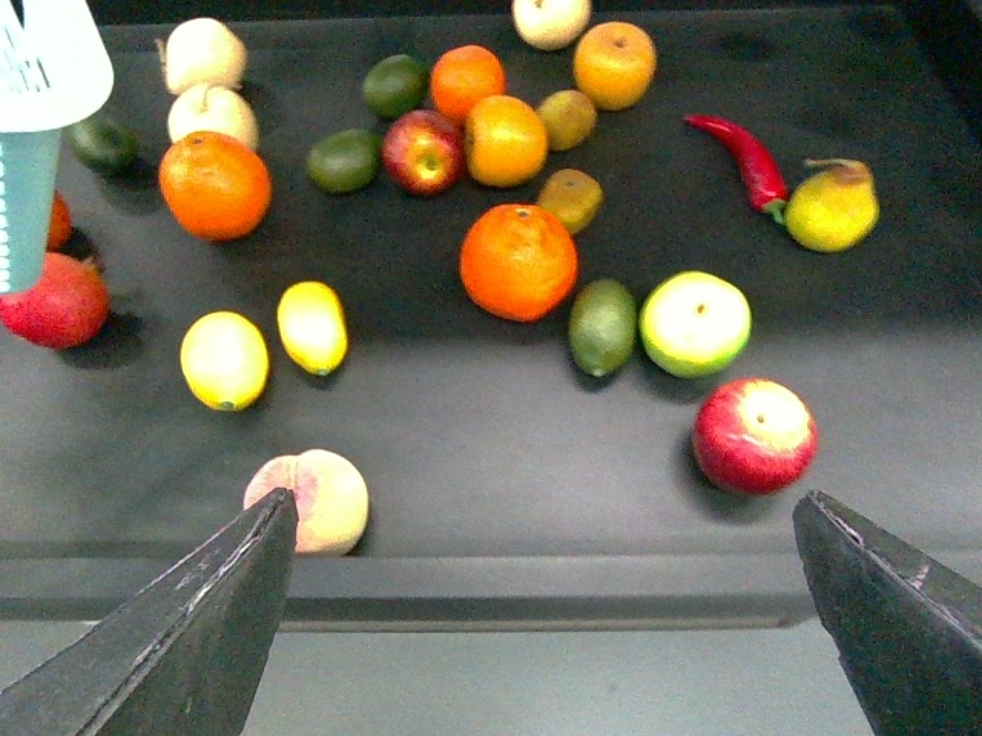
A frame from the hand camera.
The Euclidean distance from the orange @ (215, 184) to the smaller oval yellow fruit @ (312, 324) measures 16.2cm.
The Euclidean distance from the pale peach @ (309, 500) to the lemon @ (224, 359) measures 14.6cm.
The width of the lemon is 6.8cm.
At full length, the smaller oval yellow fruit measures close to 8.1cm.
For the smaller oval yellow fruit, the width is 5.5cm.
